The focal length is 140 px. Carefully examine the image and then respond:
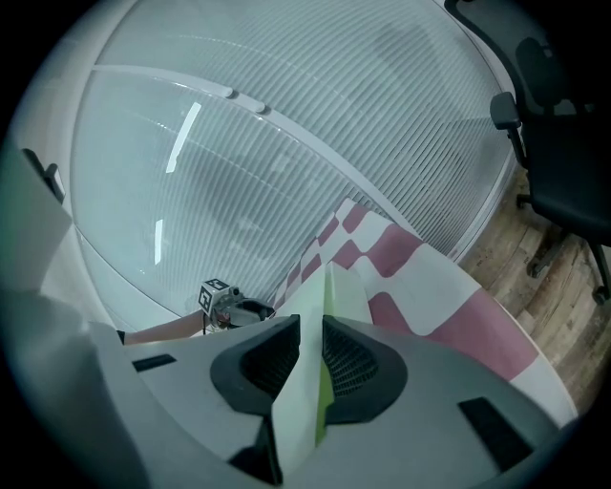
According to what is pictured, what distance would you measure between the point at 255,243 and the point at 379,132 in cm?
54.1

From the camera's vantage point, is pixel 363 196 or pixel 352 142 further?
pixel 363 196

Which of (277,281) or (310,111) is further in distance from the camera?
(277,281)

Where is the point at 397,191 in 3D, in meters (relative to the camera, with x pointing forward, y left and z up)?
(0.437, -0.317, 0.185)

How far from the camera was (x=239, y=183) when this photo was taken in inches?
15.43

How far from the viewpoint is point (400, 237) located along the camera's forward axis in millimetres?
162

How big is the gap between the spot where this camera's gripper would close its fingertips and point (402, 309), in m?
0.10

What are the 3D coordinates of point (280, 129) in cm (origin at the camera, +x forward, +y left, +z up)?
(31.4, 6.8, 30.0)

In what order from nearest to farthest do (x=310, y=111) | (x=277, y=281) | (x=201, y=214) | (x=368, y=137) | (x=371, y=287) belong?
(x=371, y=287) → (x=310, y=111) → (x=368, y=137) → (x=201, y=214) → (x=277, y=281)

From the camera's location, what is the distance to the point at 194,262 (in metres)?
0.49

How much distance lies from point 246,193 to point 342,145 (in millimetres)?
315

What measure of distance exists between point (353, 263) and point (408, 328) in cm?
12.3

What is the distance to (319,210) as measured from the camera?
46.4cm

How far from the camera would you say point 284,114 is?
0.993ft

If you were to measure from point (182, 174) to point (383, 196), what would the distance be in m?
0.65

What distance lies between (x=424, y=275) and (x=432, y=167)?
0.56m

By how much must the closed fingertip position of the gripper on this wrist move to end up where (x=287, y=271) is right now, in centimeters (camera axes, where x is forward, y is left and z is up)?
(44.3, 6.5, -5.3)

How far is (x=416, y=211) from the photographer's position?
47.8cm

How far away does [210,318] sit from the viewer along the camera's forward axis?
0.971 ft

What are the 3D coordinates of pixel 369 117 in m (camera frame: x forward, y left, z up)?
(0.326, -0.188, 0.376)

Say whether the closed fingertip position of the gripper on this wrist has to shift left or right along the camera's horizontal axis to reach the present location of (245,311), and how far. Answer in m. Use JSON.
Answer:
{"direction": "left", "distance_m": 0.129}

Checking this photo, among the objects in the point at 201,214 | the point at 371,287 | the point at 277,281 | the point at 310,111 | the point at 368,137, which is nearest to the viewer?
the point at 371,287

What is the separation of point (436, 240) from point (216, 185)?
0.94 m

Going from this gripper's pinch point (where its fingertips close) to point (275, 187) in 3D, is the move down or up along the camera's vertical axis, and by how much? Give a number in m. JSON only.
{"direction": "up", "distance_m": 0.225}

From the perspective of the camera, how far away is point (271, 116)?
29.5 centimetres

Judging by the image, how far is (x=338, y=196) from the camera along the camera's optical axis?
448 mm
